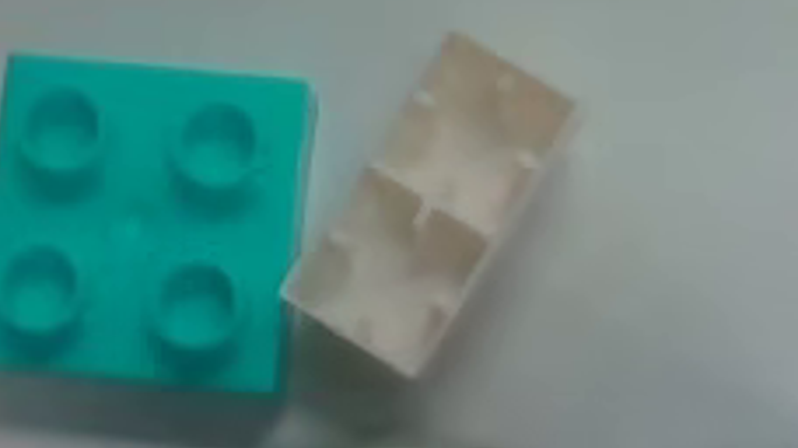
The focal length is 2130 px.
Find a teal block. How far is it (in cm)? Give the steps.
Pixel: (145, 190)
Opposite edges: (124, 379), (155, 69)
Size in the image = √((155 − 124)² + (379 − 69)²) = 312 px
Physical size ≈ 3.0 cm
Distance from the camera = focal length × physical size / size in the image = 2130 × 3.0 / 312 = 20.5 cm
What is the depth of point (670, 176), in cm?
21.1
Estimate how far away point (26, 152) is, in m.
0.207
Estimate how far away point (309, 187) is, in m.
0.215
